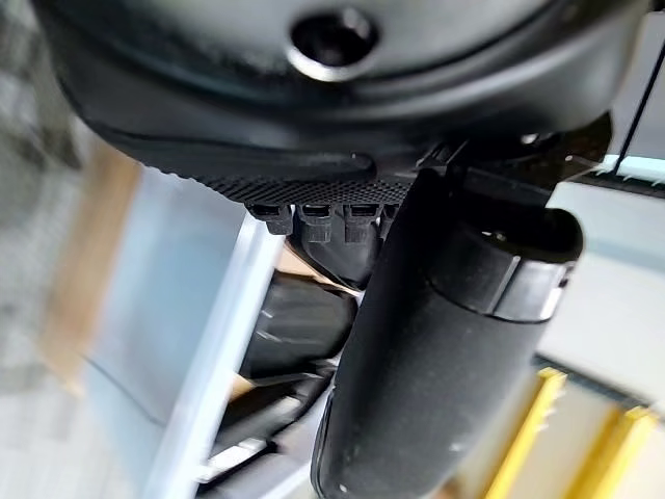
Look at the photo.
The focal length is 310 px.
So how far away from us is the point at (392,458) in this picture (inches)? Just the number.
2.7
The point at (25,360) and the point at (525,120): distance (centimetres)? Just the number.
73.1
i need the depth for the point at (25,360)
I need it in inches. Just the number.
19.6
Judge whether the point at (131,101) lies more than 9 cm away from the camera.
no
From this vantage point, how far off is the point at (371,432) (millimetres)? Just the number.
67
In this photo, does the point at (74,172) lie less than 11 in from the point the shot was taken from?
no
